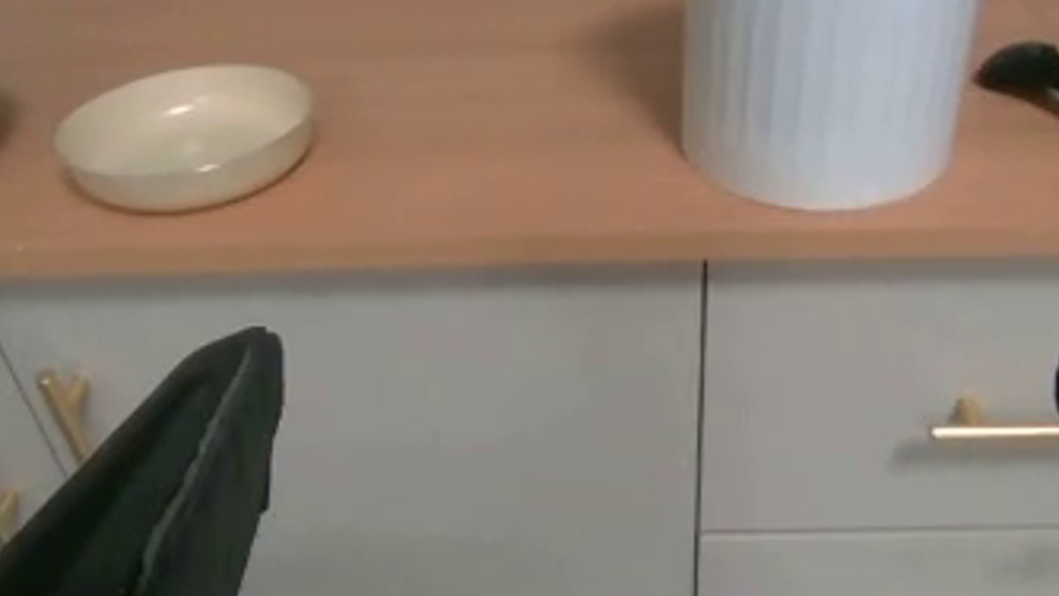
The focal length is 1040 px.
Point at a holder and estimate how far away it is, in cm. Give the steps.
Position in the image: (841, 4)
Edge pixels: (685, 8), (973, 17)
Span in the image = √((973 - 685)² + (17 - 8)²) = 288 px
True span ≈ 12.6 cm
Depth = focal length · true span / span in the image = 1040 · 12.6 / 288 = 45.5 cm
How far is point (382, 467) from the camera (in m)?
0.59
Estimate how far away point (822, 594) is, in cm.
66.5
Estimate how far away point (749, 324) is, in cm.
52.3
